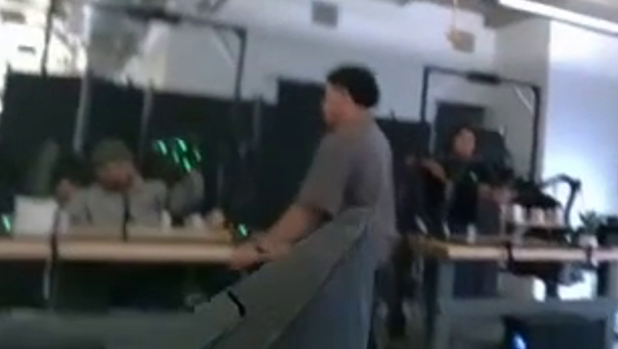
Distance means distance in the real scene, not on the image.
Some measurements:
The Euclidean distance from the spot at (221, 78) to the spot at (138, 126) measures 0.54 m.
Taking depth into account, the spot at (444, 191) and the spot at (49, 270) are 1.67 m apart.
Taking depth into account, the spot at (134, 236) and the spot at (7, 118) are 1.67 m apart.
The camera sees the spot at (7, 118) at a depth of 3.89 m.
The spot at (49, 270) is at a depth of 2.61 m.
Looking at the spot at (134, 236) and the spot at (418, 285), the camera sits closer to the spot at (134, 236).
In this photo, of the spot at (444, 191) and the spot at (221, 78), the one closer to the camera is the spot at (444, 191).
